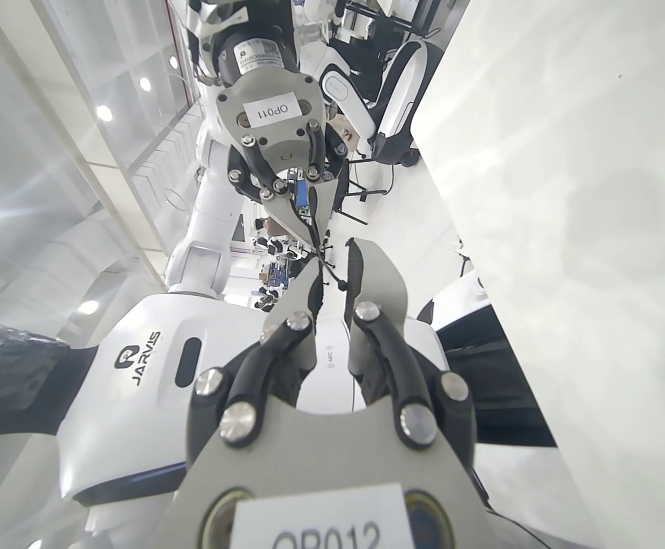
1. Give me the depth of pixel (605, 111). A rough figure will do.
It's 19cm away.
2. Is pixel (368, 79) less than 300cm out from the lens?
yes
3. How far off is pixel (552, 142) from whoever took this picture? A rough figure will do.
Maybe 23cm.
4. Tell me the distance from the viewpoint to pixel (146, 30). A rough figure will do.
The depth is 336cm.
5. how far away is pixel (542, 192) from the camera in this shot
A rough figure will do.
It's 23cm away.
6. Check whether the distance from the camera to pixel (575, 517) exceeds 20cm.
yes
